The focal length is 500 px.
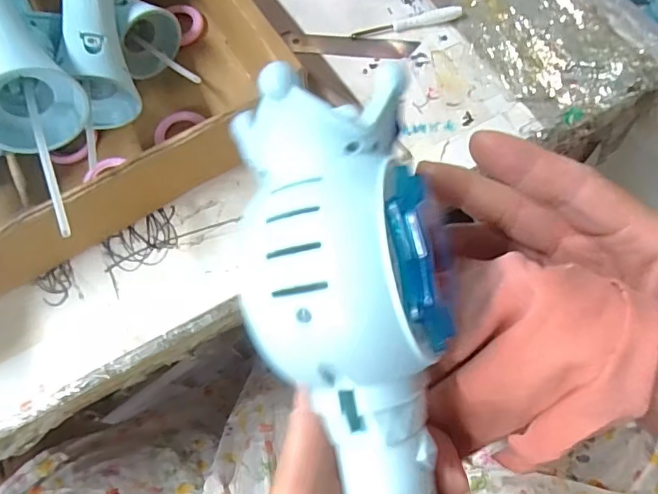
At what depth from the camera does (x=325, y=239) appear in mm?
134

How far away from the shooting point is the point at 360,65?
36.5cm

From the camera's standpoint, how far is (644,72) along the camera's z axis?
1.139 feet

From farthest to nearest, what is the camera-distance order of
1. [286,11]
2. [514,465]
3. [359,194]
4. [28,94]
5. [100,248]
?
[286,11] > [100,248] > [28,94] > [514,465] > [359,194]

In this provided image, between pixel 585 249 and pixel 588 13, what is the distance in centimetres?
26.2

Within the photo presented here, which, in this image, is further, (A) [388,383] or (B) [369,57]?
(B) [369,57]

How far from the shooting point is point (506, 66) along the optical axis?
35.7cm

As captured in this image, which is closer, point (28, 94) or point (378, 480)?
point (378, 480)

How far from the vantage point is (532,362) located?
6.33 inches

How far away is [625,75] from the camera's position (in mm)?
348

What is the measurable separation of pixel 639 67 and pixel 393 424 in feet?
1.088

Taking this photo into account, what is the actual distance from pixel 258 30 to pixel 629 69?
10.13 inches

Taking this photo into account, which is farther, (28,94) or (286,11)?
(286,11)

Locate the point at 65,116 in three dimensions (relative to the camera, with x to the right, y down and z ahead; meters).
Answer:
(-0.138, -0.068, 0.264)

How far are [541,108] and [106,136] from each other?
30.0cm

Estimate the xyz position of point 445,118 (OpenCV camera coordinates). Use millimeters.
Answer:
(81, -88, 344)

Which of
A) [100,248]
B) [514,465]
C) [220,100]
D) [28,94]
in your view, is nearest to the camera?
[514,465]

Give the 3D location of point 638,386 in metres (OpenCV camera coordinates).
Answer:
(0.094, 0.042, 0.151)

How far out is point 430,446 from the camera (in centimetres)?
16.2

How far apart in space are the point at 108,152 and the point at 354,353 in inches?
10.73

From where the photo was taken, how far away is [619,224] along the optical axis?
180 millimetres

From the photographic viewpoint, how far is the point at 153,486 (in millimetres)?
425
